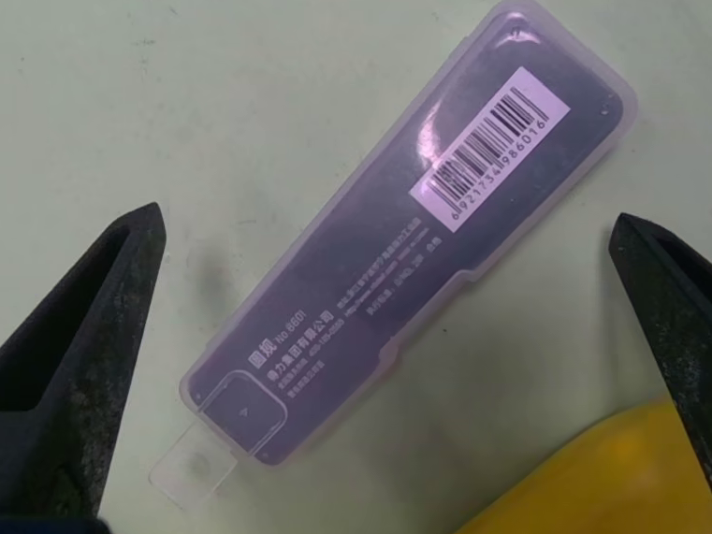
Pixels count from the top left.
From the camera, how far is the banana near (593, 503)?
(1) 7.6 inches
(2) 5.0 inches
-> (2) 5.0 inches
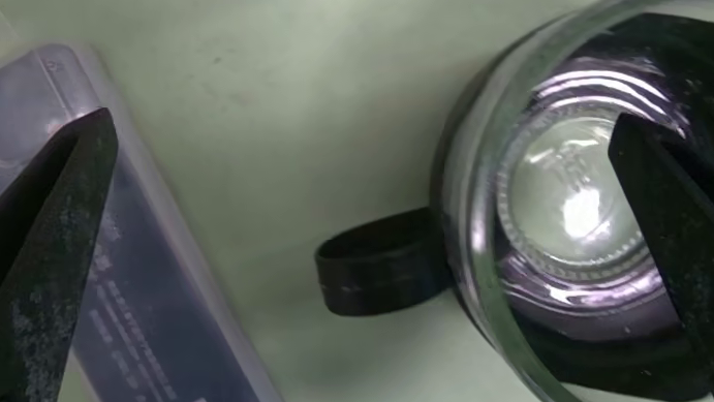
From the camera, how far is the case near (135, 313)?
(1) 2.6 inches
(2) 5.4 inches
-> (2) 5.4 inches
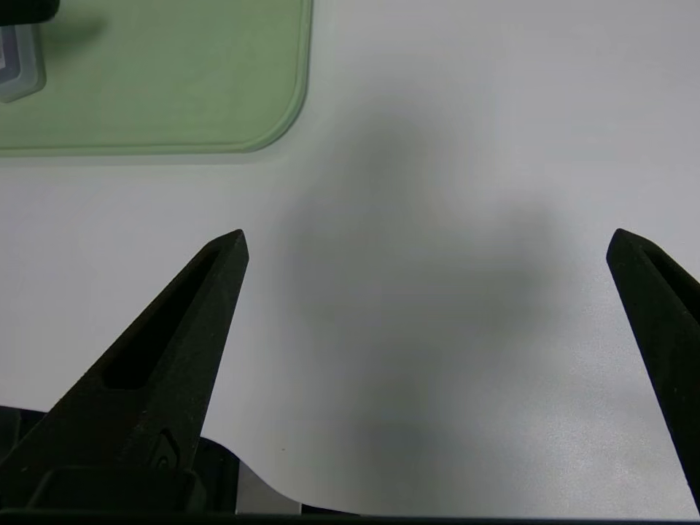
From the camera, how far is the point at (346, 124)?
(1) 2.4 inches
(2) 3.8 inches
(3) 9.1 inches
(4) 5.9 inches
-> (3) 9.1 inches
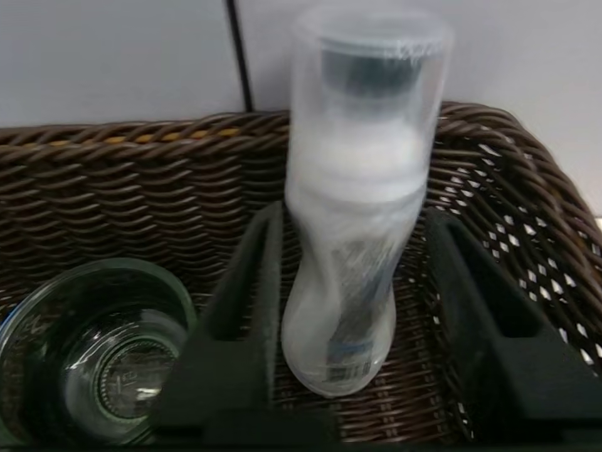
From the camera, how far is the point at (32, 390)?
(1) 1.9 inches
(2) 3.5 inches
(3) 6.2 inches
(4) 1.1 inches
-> (3) 6.2 inches
